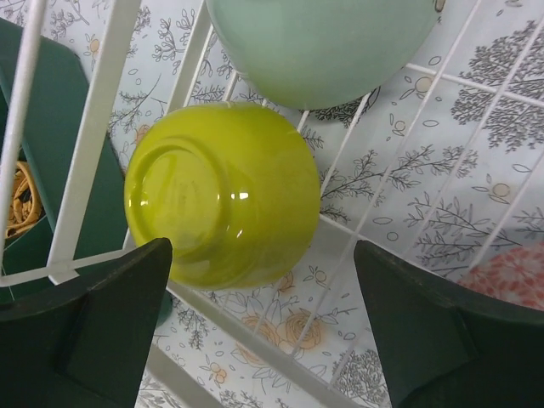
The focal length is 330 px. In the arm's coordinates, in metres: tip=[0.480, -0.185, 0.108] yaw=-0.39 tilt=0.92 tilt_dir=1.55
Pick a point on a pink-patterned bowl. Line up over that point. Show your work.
Pink-patterned bowl: pixel (511, 278)
Where the gripper would land: (266, 245)
Error right in the image ≈ 0.096 m
Error up in the image ≈ -0.007 m
Image right, in the arm's axes = (cos(yaw), sin(yaw)) = (cos(-0.39), sin(-0.39)) = (0.925, -0.380)
Image up, in the arm's axes = (-sin(yaw), cos(yaw)) = (0.380, 0.925)
Move = error right × image right + error up × image up = 0.096 × (0.925, -0.380) + (-0.007) × (0.380, 0.925) = (0.086, -0.043) m
Goal = tip + move = (0.480, -0.185) + (0.086, -0.043) = (0.566, -0.228) m
Length of the move = √(0.086² + (-0.043)²) = 0.096 m
Lined up to begin with (within 0.02 m)? 0.096 ≥ 0.02, so no
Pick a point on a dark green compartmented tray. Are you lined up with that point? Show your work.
Dark green compartmented tray: pixel (61, 85)
Where the gripper would land: (266, 245)
Error right in the image ≈ -0.220 m
Error up in the image ≈ 0.117 m
Image right, in the arm's axes = (cos(yaw), sin(yaw)) = (cos(-0.39), sin(-0.39)) = (0.925, -0.380)
Image up, in the arm's axes = (-sin(yaw), cos(yaw)) = (0.380, 0.925)
Move = error right × image right + error up × image up = -0.220 × (0.925, -0.380) + 0.117 × (0.380, 0.925) = (-0.159, 0.192) m
Goal = tip + move = (0.480, -0.185) + (-0.159, 0.192) = (0.321, 0.007) m
Length of the move = √((-0.159)² + 0.192²) = 0.249 m
Lined up (within 0.02 m)? 0.249 ≥ 0.02, so no
